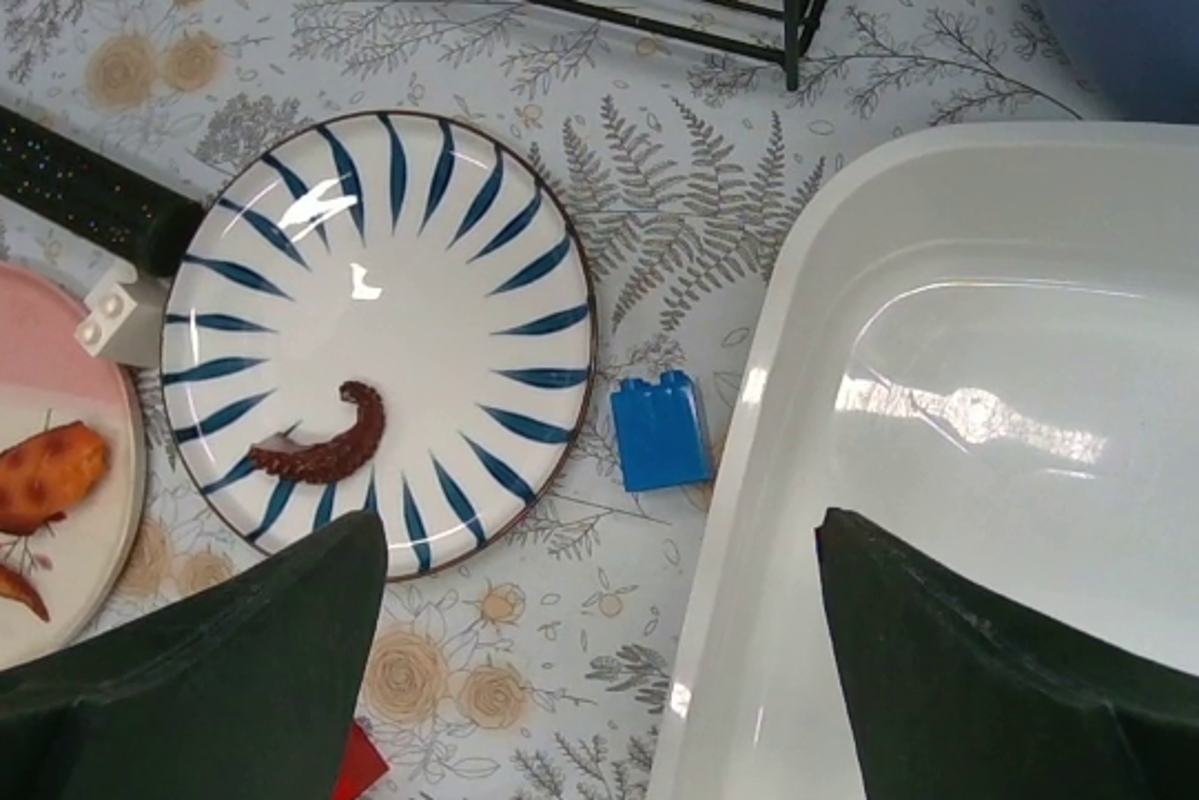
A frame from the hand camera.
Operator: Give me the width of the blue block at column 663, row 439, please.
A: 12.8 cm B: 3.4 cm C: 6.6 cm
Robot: B
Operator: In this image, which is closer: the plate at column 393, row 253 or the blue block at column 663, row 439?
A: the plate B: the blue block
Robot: B
